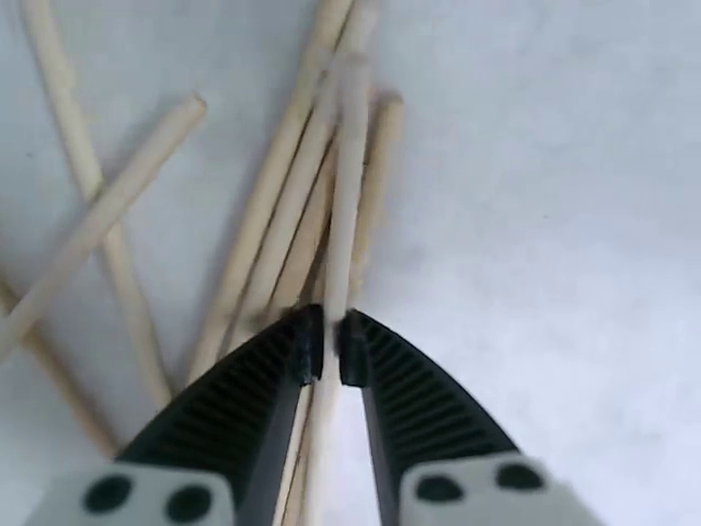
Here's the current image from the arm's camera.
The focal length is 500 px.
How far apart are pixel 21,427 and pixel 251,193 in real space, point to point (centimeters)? about 9.4 centimeters
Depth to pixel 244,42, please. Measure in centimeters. about 10.1 centimeters
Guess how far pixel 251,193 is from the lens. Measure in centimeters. about 11.2 centimeters
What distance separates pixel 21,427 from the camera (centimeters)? about 13.6 centimeters
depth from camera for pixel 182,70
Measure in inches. about 4.0 inches
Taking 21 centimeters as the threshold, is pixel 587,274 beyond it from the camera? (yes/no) no
